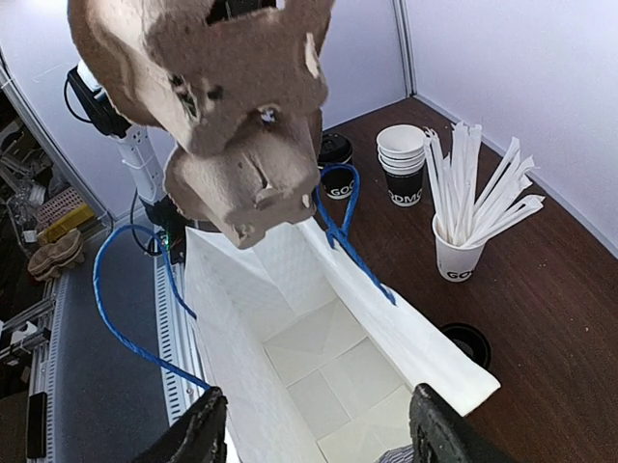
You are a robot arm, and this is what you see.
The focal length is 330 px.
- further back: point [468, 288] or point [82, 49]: point [468, 288]
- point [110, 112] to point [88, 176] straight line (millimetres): 477
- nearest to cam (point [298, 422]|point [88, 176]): point [298, 422]
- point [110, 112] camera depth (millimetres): 409
